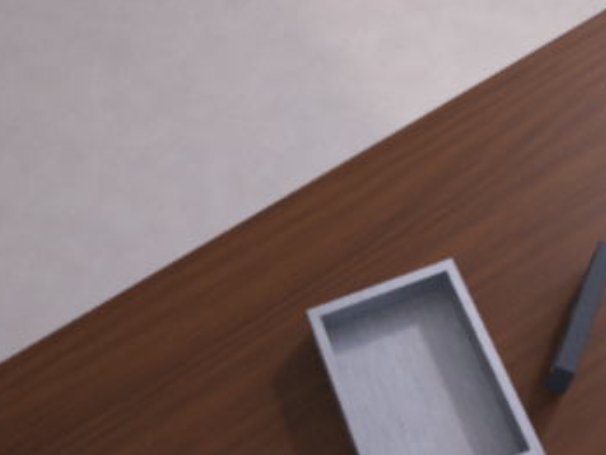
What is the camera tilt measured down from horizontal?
around 62°
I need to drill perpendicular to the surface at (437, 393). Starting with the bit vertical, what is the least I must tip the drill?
around 0°
